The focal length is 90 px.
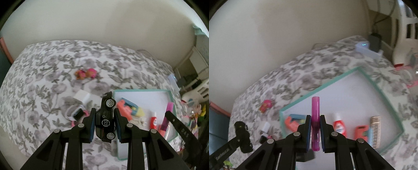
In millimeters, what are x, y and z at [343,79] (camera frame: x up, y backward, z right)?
(17, -255, 92)

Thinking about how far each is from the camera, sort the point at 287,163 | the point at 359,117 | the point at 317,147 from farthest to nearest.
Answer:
the point at 359,117 → the point at 317,147 → the point at 287,163

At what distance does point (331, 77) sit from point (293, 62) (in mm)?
243

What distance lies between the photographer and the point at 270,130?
0.27 m

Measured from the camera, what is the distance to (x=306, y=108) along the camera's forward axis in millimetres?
258

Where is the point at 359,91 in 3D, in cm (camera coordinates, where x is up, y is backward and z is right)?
(-1.5, -22.2, 13.2)

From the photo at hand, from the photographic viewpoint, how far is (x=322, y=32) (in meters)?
0.41

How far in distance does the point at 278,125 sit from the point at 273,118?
45mm

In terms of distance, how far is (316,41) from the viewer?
441 millimetres

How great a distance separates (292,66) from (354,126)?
38.1 centimetres

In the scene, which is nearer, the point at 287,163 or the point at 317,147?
the point at 287,163

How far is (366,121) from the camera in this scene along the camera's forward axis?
16.9 cm

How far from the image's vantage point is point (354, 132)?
6.56 inches

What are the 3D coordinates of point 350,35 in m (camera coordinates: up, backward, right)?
(0.300, -0.417, 0.213)

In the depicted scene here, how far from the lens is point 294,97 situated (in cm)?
30.6

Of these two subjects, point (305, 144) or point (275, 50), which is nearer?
point (305, 144)

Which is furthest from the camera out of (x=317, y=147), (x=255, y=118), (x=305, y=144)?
(x=255, y=118)

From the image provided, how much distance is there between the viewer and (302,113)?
0.831ft

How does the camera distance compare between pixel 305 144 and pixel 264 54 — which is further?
pixel 264 54

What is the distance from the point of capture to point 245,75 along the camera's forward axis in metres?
0.52

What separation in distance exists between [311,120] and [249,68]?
61.9 cm

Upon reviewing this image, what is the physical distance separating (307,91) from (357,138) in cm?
21.4

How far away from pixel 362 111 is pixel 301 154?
18.1 cm
